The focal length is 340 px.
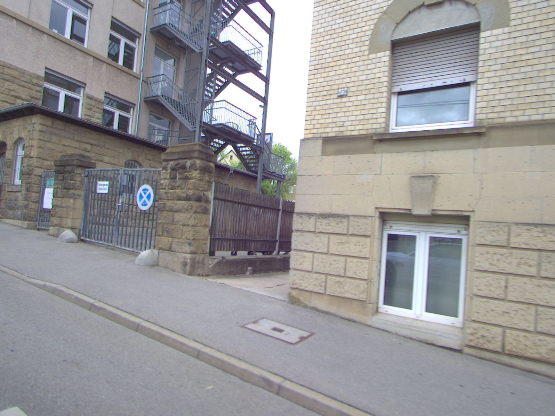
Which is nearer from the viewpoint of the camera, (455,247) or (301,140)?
(455,247)

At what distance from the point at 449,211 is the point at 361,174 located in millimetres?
1331

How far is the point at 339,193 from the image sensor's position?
17.7ft

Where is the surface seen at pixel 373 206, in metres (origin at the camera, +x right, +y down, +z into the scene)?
(1.43, -0.02, 5.10)

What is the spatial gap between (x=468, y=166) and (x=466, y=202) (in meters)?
0.46

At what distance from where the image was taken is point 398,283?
5.32 m

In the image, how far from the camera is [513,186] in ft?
13.8

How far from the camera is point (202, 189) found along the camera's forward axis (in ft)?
23.5

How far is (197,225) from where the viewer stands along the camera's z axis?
23.4 feet

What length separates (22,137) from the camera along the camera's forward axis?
11362 mm

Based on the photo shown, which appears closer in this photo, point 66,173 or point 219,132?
point 66,173

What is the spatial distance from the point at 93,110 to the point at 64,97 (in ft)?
4.22

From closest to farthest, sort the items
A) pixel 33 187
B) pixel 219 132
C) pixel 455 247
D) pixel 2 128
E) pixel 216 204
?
pixel 455 247 → pixel 216 204 → pixel 33 187 → pixel 2 128 → pixel 219 132

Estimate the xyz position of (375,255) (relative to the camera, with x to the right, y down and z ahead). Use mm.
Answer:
(1460, 680, 5030)

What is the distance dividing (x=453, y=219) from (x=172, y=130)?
20.3 meters

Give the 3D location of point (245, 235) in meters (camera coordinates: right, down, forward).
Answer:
(-0.81, 0.68, 8.74)

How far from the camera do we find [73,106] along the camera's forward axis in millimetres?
20654

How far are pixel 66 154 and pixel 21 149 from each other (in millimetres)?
1590

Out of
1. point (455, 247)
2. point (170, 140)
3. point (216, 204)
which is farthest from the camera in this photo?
point (170, 140)

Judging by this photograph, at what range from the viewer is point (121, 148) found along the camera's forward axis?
13.4 m

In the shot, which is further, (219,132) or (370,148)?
(219,132)

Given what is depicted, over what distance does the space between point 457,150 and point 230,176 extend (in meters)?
15.1

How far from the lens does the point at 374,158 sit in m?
5.16
